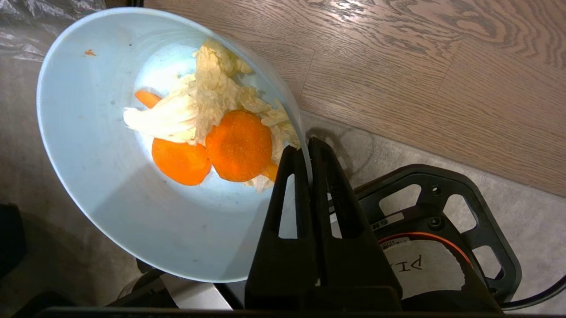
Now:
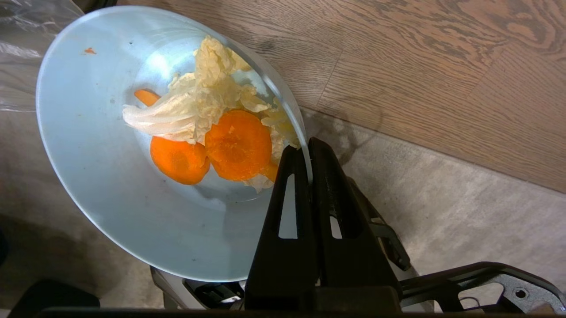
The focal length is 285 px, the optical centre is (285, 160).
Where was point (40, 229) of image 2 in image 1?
[55, 231]
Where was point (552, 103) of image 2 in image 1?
[526, 95]
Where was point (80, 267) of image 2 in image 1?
[84, 277]
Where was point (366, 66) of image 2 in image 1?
[337, 64]
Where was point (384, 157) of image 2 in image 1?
[369, 156]
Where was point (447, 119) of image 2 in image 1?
[424, 114]
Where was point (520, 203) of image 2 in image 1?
[530, 214]
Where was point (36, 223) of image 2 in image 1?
[53, 223]
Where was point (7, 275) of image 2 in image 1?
[19, 284]
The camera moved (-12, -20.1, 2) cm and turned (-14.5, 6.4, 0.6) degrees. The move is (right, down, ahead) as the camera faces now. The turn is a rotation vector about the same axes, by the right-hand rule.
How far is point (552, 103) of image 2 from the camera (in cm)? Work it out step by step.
Match in image 1: (526, 95)
Lens distortion: small
Without the rotation = (526, 95) rotated by (14.5, -6.4, -0.6) degrees = (494, 20)
Parallax in y = 20 - 103 = -83 px
Pixels from centre = 20 - 160 = -140 px
Depth = (focal length * move down - pixels from centre * move ahead) / parallax = (285 * (-20.1) - (-140) * 2) / (-83) = (-5728.5 - (-280)) / (-83) = -5448.5 / (-83) = 65.6 cm
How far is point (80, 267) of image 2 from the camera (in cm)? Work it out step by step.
Match in image 1: (84, 277)
Lens distortion: small
Without the rotation = (84, 277) rotated by (14.5, -6.4, -0.6) degrees = (50, 208)
Parallax in y = 208 - 267 = -59 px
Pixels from centre = 208 - 160 = 48 px
Depth = (focal length * move down - pixels from centre * move ahead) / parallax = (285 * (-20.1) - 48 * 2) / (-59) = (-5728.5 - 96) / (-59) = -5824.5 / (-59) = 98.7 cm
